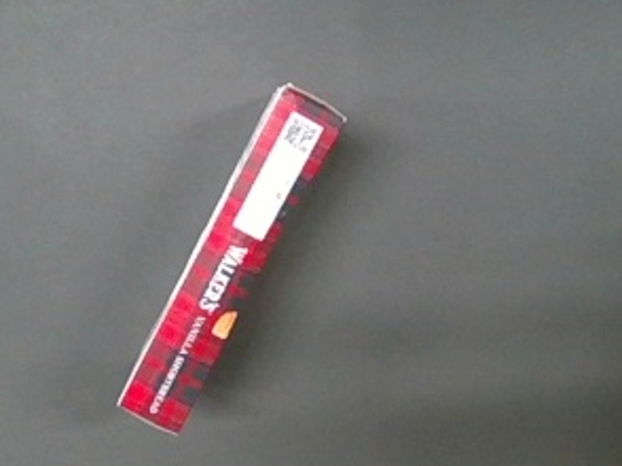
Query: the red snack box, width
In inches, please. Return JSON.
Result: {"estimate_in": 1.6}
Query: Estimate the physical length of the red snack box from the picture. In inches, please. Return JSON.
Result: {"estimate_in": 8.5}
